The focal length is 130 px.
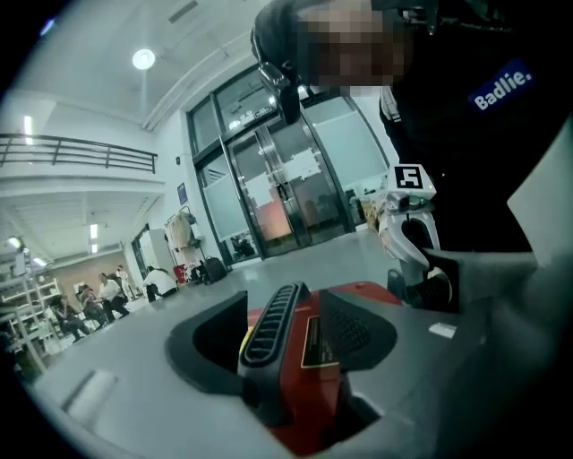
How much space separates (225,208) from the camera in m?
2.73

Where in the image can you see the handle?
(273, 336)

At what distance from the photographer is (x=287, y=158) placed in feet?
7.35

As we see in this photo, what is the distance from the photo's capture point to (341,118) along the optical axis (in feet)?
6.29

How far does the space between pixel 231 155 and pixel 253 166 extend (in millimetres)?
610

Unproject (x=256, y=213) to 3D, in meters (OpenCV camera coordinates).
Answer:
(-0.564, -0.259, 2.531)

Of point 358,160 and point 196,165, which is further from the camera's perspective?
point 196,165

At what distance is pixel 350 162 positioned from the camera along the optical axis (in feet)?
6.57

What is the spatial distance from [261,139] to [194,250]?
264.1 centimetres

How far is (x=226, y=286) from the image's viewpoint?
5.724 feet

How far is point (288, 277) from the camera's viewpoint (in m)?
1.38

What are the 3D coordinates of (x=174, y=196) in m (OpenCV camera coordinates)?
(-2.707, -0.741, 2.677)

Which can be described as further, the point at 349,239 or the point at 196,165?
the point at 196,165

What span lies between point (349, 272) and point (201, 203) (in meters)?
3.10

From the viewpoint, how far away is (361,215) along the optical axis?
2.09m

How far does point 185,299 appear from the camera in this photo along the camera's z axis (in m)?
1.58

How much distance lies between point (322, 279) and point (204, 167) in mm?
3402

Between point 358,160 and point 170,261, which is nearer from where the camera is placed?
point 358,160
